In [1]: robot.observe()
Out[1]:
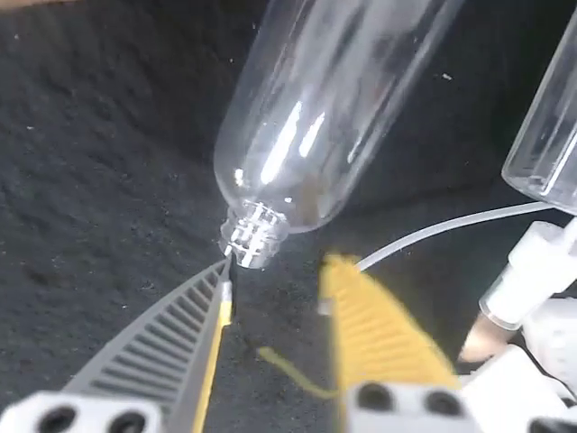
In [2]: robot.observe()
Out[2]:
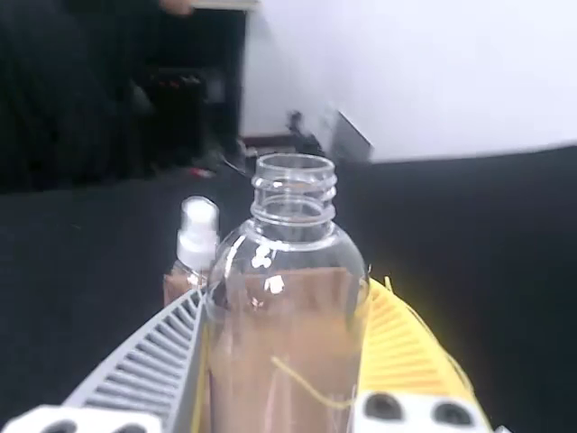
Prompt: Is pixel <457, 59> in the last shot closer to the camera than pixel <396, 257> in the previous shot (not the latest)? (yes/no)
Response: no

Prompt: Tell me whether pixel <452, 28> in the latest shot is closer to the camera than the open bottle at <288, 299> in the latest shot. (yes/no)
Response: no

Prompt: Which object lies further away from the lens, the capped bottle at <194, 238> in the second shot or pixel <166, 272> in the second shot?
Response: pixel <166, 272> in the second shot

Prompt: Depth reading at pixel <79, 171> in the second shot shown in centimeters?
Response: 69.3 cm

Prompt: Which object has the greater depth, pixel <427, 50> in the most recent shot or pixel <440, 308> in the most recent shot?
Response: pixel <427, 50> in the most recent shot

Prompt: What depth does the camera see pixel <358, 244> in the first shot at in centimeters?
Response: 16.2 cm

